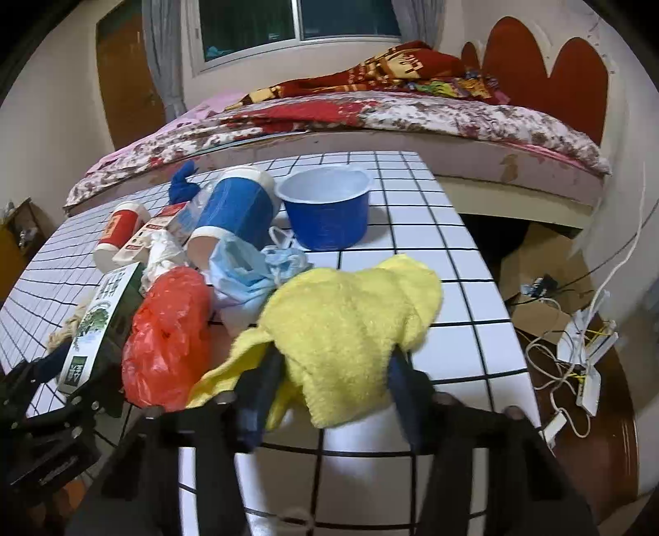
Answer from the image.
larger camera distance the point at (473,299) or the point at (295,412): point at (473,299)
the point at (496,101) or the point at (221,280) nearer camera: point at (221,280)
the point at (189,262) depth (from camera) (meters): 0.198
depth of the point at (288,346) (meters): 0.100
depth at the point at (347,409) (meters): 0.100
